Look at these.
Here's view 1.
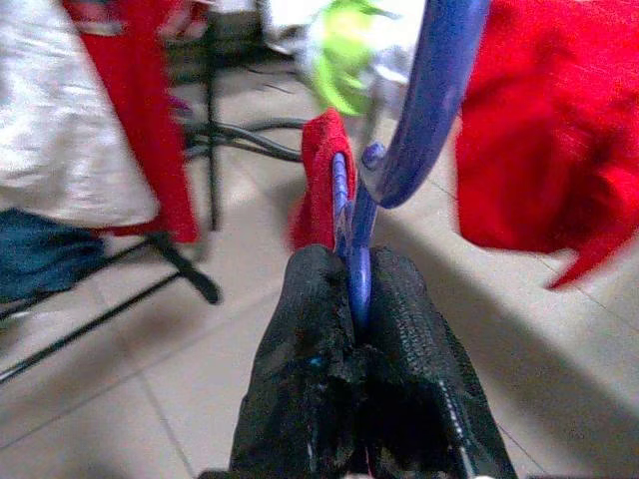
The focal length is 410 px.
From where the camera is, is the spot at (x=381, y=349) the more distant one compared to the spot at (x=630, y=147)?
No
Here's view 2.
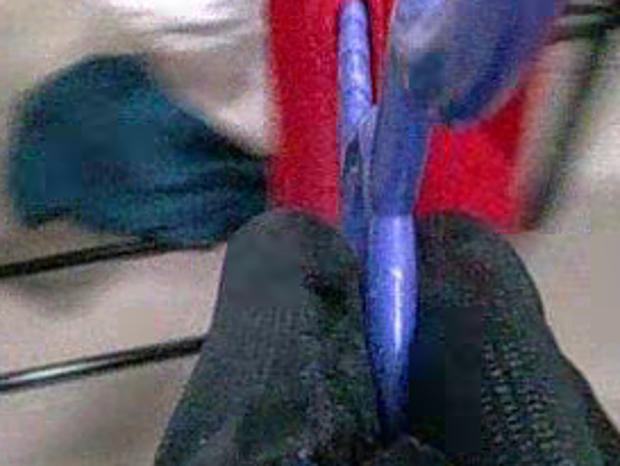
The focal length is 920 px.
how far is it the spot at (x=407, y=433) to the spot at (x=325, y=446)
0.009 m
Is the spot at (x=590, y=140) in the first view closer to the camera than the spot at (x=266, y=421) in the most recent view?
No
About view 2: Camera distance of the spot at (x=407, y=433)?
0.066 m
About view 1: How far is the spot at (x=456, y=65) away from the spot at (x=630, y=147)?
0.299 m
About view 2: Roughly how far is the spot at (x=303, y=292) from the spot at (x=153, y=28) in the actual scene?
0.545 m
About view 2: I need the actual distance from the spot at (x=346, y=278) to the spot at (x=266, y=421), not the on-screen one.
0.018 m
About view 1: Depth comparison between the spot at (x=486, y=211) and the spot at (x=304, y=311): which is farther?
The spot at (x=486, y=211)
